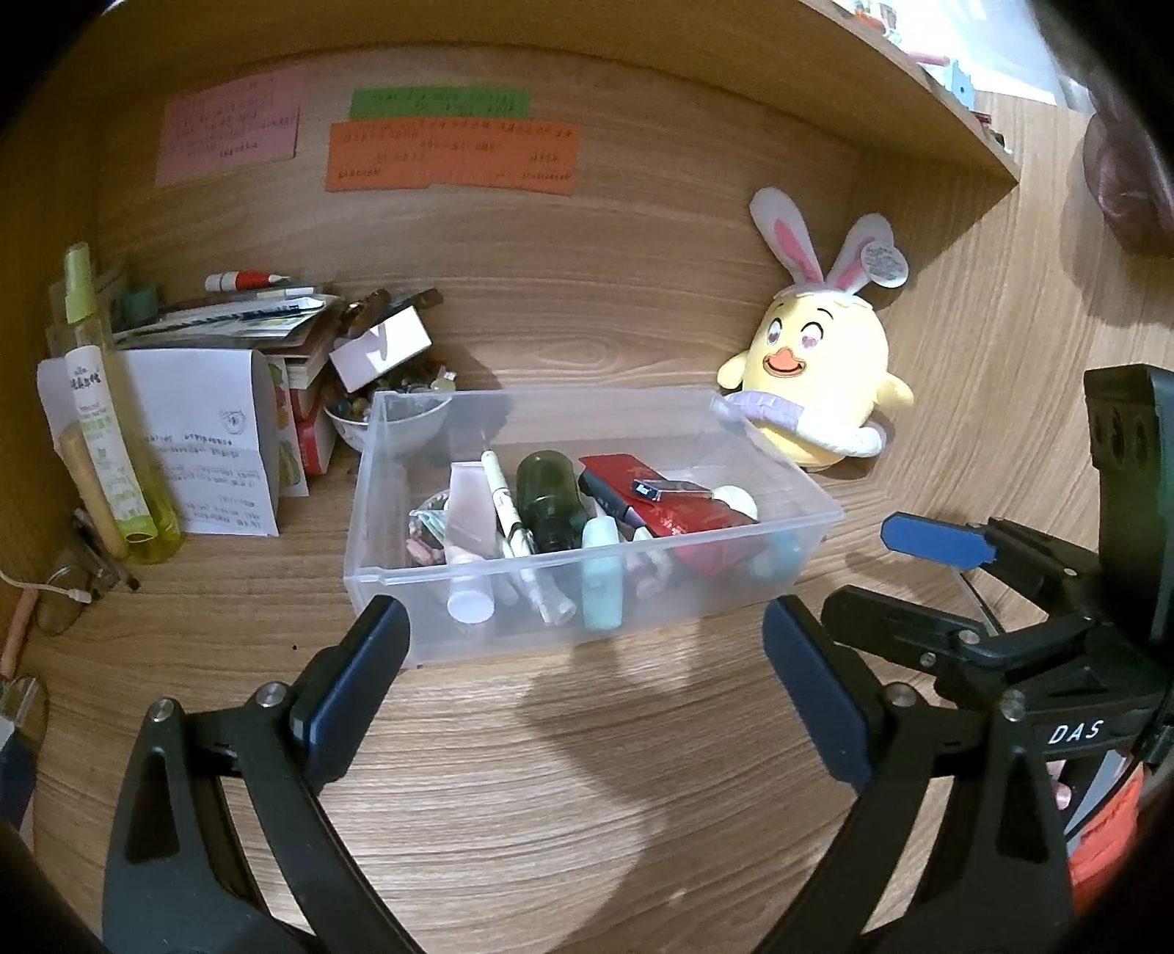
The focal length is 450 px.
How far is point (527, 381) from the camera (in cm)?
42.1
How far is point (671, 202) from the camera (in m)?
0.356
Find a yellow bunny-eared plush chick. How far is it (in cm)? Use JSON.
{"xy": [822, 390], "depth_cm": 34.6}
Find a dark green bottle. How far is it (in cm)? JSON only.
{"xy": [547, 500], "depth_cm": 26.3}
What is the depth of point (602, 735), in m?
0.188
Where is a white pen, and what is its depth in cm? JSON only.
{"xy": [503, 500], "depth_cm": 26.5}
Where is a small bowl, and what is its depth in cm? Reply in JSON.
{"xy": [398, 429], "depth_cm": 28.7}
